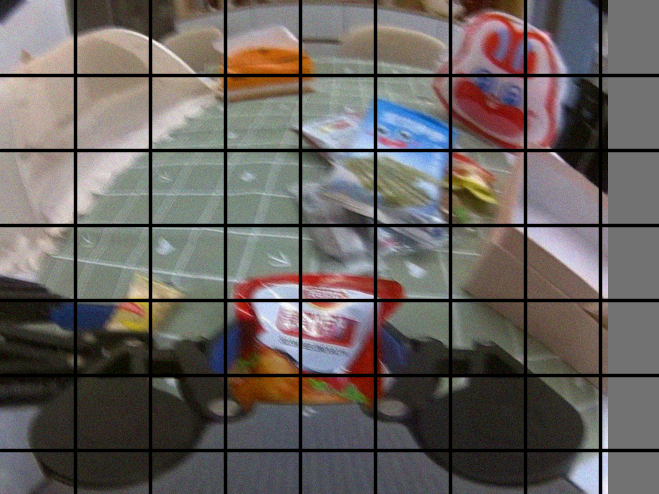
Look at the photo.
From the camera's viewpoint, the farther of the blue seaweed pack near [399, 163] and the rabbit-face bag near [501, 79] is the rabbit-face bag.
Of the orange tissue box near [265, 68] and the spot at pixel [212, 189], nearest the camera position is the spot at pixel [212, 189].
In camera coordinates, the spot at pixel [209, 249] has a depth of 8.4 inches.
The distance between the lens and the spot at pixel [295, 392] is 4.2 inches.
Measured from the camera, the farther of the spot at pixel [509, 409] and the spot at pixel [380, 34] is the spot at pixel [380, 34].
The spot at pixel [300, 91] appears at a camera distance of 17.1 inches.
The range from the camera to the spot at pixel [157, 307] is 6.4 inches.
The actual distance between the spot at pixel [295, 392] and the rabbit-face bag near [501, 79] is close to 17.3 inches.
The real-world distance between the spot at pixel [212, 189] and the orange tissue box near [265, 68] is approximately 10.8 inches.
